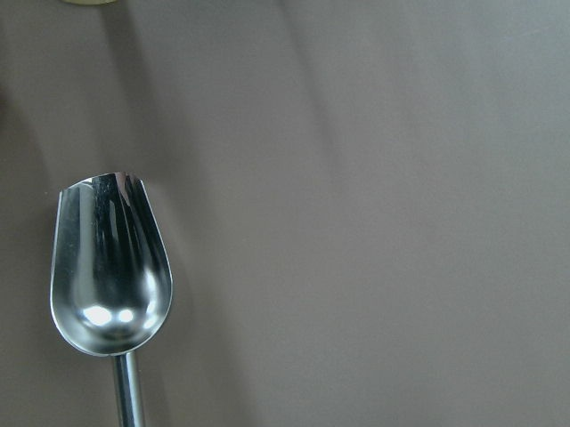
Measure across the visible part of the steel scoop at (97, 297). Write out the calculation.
True size: about 9.6 cm
Edge pixels: (50, 295), (170, 302)
Size in pixels = sqrt((170 - 50)^2 + (302 - 295)^2) = 120 px
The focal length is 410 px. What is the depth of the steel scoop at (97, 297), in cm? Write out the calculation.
Depth = focal length * true size / size in pixels = 410 * 9.6 / 120 = 32.8 cm
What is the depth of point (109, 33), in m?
0.36
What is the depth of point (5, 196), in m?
0.36
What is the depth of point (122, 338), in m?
0.32
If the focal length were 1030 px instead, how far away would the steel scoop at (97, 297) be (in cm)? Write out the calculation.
Depth = focal length * true size / size in pixels = 1030 * 9.6 / 120 = 82.4 cm
